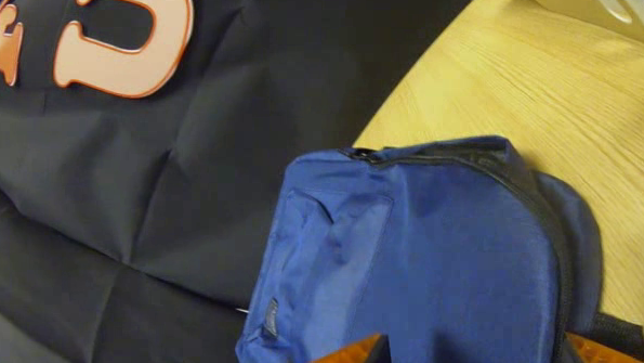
Query: The spot at <384, 15> — depth? [cm] Format: JSON
Result: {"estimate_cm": 53.9}
Query: Give me the range from the camera to the blue fabric schoolbag at <428, 289>. [cm] Format: JSON
Result: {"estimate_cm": 19.3}
Query: What's the distance to the spot at <260, 118> from the camera position? [cm] Format: JSON
Result: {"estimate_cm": 67.1}
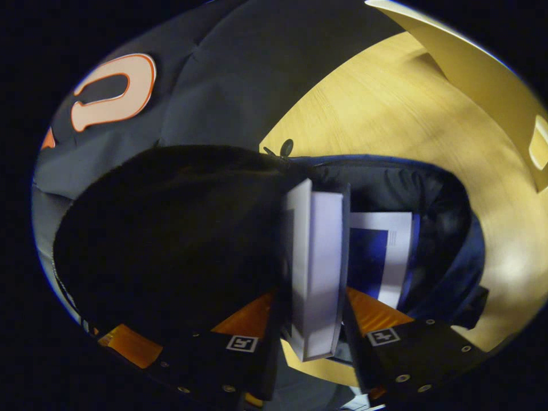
Query: The spot at <330, 119> — depth? [cm] Format: JSON
Result: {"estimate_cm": 30.7}
Query: Give me the range from the camera to the spot at <371, 146>. [cm] Format: JSON
Result: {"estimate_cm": 22.5}
Query: What's the distance to the spot at <381, 326> from the camera position? [cm] Format: JSON
Result: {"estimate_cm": 5.9}
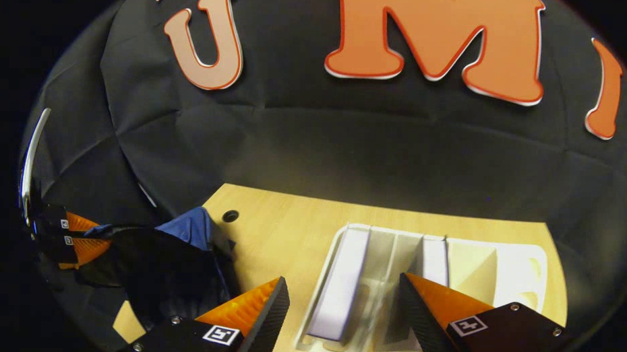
Query: The spot at <328, 187> — depth? [cm] Format: JSON
Result: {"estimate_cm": 57.4}
Query: Give me the range from the camera to the bookshelf at <508, 269>. [cm] Format: JSON
Result: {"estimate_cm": 18.9}
Query: What's the distance to the white-edged book at <342, 281> from the camera position? [cm] Format: JSON
Result: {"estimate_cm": 19.0}
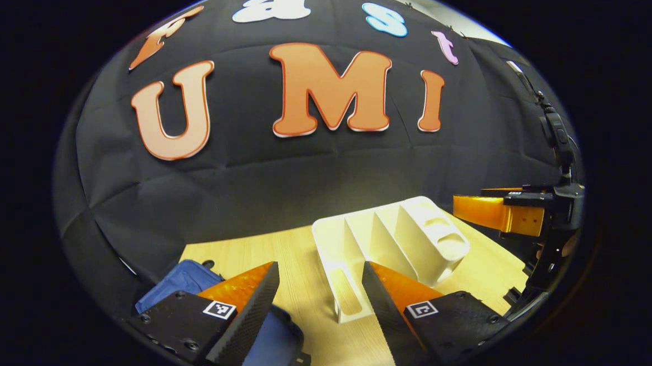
Query: The desk at <273, 256> — depth? [cm] Format: JSON
Result: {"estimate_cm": 53.9}
Query: Give me the range from the camera to the blue schoolbag at <184, 275>. [cm] Format: JSON
Result: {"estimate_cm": 29.4}
Query: What's the distance to the spot at <340, 245> from the camera position? [cm] Format: JSON
Result: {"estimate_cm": 47.6}
